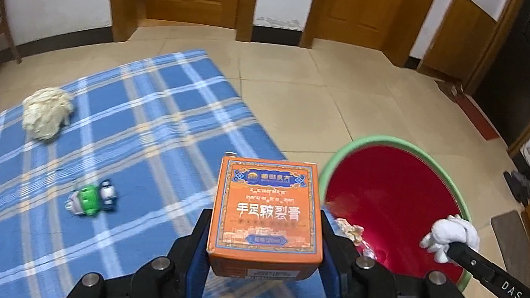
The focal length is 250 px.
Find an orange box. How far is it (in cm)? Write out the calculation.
Position in the image: (266, 221)
Edges: (212, 215), (320, 224)
Size in the image = sqrt((320 - 212)^2 + (224 - 215)^2) = 108 px
True size: about 4.4 cm
Depth = focal length * true size / size in the image = 250 * 4.4 / 108 = 10.2 cm
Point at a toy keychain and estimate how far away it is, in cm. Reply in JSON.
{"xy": [87, 201], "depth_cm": 16.2}
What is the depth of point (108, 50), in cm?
133.5
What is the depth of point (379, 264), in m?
0.07
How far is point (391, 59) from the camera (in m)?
1.91
